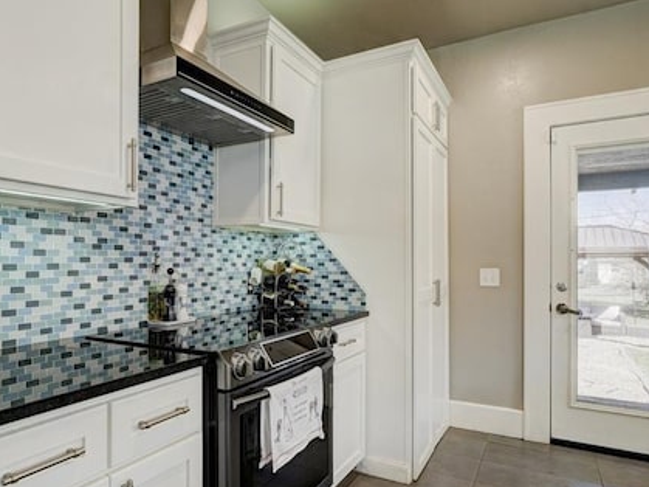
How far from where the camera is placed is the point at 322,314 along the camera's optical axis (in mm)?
2479

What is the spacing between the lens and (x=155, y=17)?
184 cm

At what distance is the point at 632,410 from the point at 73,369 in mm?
3235

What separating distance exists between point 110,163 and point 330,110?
5.30 ft

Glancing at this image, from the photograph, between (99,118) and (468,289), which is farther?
(468,289)

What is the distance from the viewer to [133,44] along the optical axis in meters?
1.56

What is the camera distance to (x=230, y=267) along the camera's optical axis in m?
2.55

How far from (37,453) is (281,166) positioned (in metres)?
1.73

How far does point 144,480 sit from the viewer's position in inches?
46.8

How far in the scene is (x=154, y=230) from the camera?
2.04 metres

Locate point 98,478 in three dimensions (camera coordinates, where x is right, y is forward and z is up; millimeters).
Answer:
(-562, 1071, -583)

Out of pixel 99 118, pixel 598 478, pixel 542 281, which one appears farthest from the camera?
pixel 542 281

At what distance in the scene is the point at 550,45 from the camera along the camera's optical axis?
329cm

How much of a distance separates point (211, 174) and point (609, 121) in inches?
99.7

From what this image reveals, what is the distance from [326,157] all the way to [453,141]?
120cm

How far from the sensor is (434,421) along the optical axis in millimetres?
3013

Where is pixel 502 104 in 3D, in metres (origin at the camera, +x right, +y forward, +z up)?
(1.25, 3.40, 0.98)

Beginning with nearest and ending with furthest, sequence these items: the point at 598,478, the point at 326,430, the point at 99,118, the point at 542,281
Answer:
the point at 99,118 < the point at 326,430 < the point at 598,478 < the point at 542,281

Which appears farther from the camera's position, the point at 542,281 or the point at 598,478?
the point at 542,281

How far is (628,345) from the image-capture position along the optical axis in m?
3.00

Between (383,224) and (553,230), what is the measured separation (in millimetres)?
1318

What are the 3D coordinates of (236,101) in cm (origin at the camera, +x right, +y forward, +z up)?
(-35, 178, 54)

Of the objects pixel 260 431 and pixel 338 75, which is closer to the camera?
pixel 260 431
